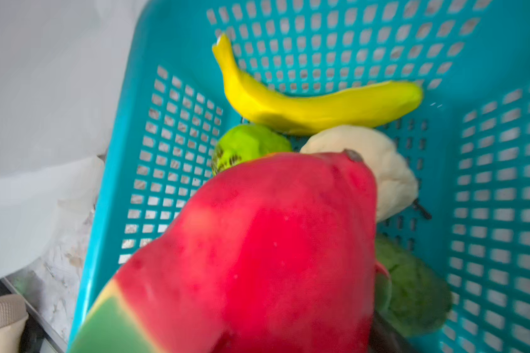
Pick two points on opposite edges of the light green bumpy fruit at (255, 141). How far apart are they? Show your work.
Actual size ≈ 5.6 cm
Edge pixels: (213, 154), (278, 134)
Apparent size = √((278 − 213)² + (154 − 134)²) = 68 px
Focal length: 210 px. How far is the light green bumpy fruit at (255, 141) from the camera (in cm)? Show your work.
Distance from the camera = focal length × actual size ÷ apparent size = 210 × 5.6 ÷ 68 = 17.3 cm
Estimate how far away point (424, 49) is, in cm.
13.6
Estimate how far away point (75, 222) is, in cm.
24.4
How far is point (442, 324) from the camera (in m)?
0.12
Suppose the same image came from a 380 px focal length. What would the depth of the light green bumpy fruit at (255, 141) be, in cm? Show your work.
Distance from the camera = focal length × actual size ÷ apparent size = 380 × 5.6 ÷ 68 = 31.3 cm
